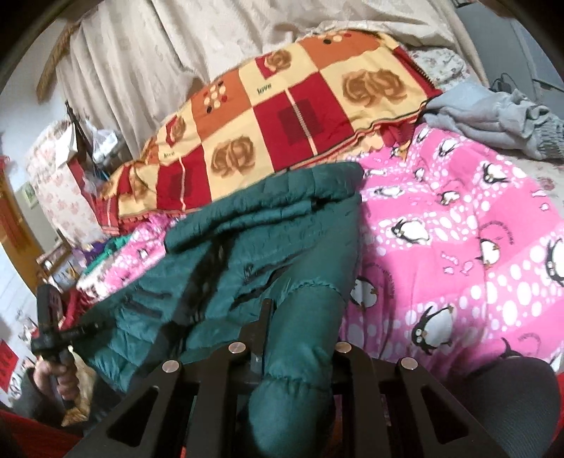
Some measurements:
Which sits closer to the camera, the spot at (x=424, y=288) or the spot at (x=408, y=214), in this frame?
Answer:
the spot at (x=424, y=288)
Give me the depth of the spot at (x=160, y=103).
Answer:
38.1 inches
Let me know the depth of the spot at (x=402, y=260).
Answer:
8.9 inches
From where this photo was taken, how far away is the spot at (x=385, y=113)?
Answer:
18.5 inches
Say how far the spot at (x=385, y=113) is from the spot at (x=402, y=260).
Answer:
19.0 inches
